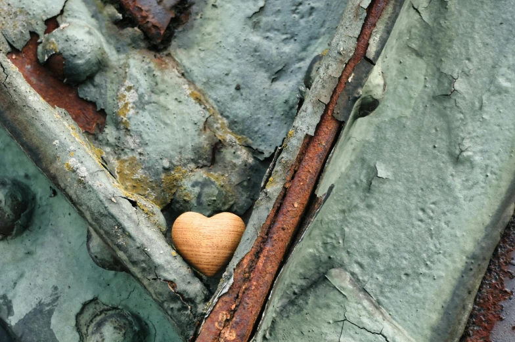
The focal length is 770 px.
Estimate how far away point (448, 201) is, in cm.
37.5
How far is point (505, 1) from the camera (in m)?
0.383
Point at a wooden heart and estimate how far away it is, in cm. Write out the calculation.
Position in the image: (207, 239)
Endpoints: (172, 240), (240, 239)
Size in the image = √((240 - 172)² + (240 - 239)²) = 68 px
True size ≈ 3.8 cm
Depth = focal length × true size / size in the image = 770 × 3.8 / 68 = 43.0 cm
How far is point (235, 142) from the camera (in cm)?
48.2
